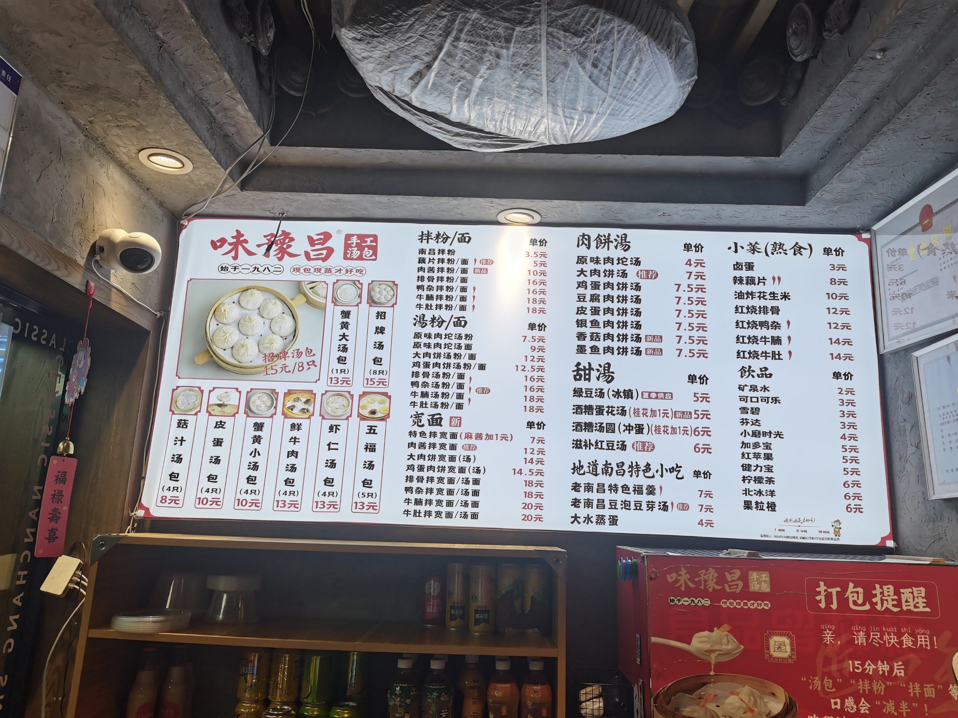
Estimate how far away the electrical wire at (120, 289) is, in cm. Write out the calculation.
Edge pixels: (91, 261), (158, 317)
Physical size ~ 19.3 cm
Apparent size = sqrt((158 - 91)**2 + (317 - 261)**2) = 87 px
Focal length ~ 720 px
Depth = focal length * physical size / apparent size = 720 * 19.3 / 87 = 159.7 cm
